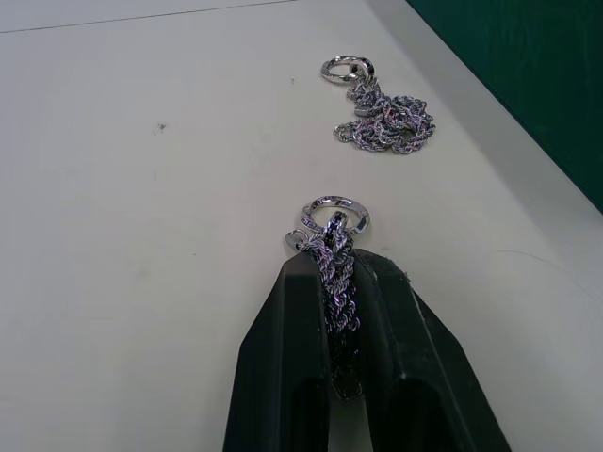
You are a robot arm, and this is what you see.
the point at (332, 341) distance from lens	3.2 inches
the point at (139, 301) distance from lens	4.1 inches
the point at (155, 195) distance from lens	4.9 inches
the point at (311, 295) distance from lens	2.8 inches
